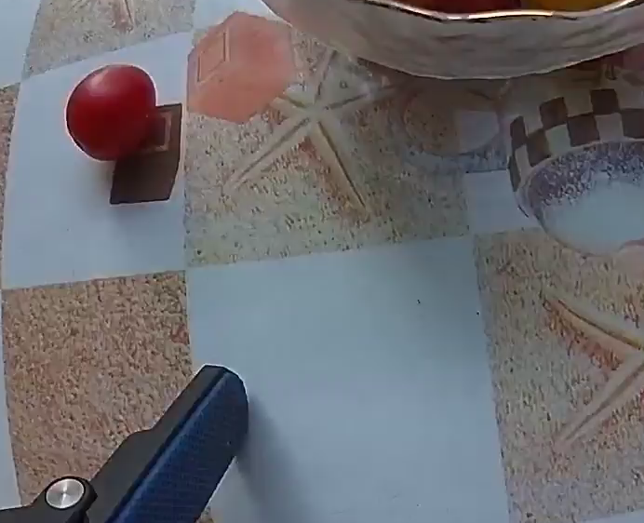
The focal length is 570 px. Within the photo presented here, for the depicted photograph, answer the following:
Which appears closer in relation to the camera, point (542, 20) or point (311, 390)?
point (542, 20)

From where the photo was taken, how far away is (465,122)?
0.12 m

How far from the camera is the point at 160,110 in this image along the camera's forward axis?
0.468 feet

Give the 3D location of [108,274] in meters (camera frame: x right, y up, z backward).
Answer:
(-0.055, -0.004, -0.139)

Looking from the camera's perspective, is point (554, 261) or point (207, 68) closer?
point (554, 261)

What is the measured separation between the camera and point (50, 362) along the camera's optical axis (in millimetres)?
141

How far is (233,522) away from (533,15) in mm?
118

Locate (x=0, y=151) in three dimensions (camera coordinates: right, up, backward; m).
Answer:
(-0.104, 0.030, -0.159)

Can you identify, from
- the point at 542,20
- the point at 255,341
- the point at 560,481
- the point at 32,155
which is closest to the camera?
the point at 542,20

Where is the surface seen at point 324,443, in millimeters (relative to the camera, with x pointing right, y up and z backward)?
(-1, -38, -118)

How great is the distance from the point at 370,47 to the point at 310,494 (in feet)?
0.30

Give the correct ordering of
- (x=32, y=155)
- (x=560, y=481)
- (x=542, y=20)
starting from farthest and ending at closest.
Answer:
(x=32, y=155), (x=560, y=481), (x=542, y=20)

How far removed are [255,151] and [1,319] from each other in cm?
9.1

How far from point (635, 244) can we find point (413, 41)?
2.50 inches

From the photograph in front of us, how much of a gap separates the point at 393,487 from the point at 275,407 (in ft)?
0.10

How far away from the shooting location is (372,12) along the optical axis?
78mm

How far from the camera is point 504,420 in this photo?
108 mm

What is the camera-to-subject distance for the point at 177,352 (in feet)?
0.43

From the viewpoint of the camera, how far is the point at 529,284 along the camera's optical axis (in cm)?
11.1

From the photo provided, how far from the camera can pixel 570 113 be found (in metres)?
0.11

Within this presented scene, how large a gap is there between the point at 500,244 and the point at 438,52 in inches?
1.75

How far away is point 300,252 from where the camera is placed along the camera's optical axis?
0.13m
